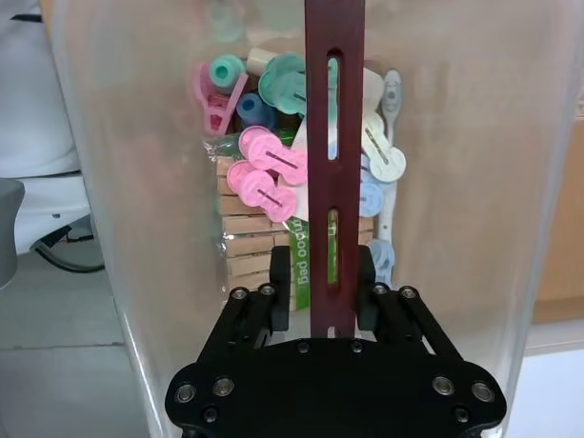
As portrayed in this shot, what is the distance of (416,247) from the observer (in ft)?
1.173

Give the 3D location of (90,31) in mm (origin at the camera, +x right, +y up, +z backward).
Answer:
(-143, 133, -264)

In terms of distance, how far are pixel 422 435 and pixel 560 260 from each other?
0.379m

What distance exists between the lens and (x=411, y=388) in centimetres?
10.8

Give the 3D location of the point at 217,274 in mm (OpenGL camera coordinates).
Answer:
(-67, -50, -336)

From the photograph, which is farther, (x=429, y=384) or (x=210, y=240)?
(x=210, y=240)

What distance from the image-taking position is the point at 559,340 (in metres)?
0.394

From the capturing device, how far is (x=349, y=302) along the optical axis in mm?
161

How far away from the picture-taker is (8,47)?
371 millimetres

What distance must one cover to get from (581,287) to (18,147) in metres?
0.627

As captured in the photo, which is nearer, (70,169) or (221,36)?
(221,36)

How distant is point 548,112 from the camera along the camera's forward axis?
1.067 ft

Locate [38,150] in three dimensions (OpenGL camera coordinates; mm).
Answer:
(-279, 75, -410)

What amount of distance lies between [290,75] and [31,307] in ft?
3.045

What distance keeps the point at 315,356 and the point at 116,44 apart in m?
0.263

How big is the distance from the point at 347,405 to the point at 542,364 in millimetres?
385

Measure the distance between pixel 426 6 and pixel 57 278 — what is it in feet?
2.972

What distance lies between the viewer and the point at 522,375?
385mm

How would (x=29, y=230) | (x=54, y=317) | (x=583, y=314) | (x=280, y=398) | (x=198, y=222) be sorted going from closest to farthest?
(x=280, y=398) < (x=198, y=222) < (x=583, y=314) < (x=29, y=230) < (x=54, y=317)

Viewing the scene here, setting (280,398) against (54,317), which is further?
(54,317)

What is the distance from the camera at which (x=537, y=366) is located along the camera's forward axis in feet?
1.257

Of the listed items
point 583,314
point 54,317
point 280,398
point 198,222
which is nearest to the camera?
point 280,398

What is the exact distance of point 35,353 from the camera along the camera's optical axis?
914mm
